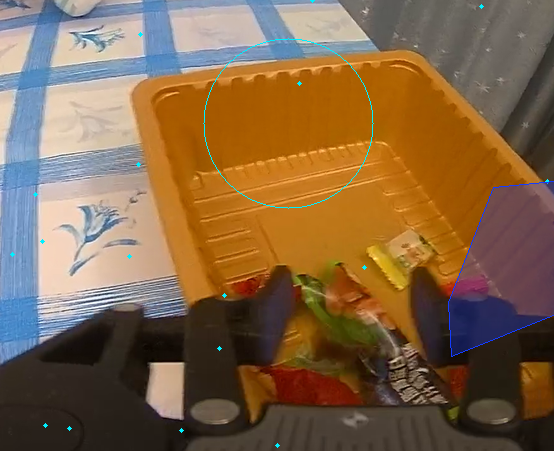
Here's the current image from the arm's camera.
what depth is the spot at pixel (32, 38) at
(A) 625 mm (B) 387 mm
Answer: (B) 387 mm
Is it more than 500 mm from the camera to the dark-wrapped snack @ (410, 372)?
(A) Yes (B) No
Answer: (B) No
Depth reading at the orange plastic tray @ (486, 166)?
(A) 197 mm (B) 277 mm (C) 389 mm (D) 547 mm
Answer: (B) 277 mm
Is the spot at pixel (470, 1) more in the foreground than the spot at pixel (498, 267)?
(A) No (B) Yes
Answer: (A) No
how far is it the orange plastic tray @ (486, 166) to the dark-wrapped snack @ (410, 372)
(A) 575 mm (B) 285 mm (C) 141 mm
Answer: (C) 141 mm
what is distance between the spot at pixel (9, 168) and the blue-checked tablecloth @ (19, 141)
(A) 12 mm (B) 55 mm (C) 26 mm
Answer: (C) 26 mm
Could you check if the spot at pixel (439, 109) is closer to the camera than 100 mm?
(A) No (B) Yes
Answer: (A) No
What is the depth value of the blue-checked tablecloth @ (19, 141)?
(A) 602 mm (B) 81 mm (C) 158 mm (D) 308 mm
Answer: (D) 308 mm
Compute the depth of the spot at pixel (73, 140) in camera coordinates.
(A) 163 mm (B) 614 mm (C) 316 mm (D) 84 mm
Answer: (C) 316 mm
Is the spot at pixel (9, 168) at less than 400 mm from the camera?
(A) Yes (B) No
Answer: (A) Yes
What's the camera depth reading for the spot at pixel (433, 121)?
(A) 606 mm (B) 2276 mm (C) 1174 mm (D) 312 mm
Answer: (D) 312 mm
